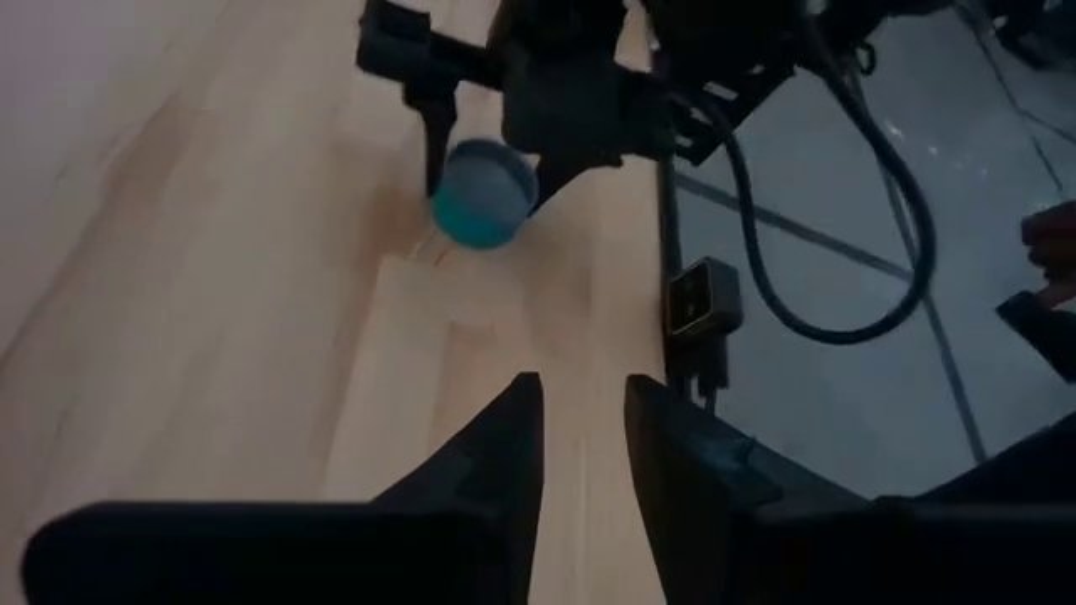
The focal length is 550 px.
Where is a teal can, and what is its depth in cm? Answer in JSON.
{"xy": [485, 190], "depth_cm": 34.1}
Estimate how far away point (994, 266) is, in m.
2.534
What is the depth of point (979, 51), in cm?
385.2
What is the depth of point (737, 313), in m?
0.350
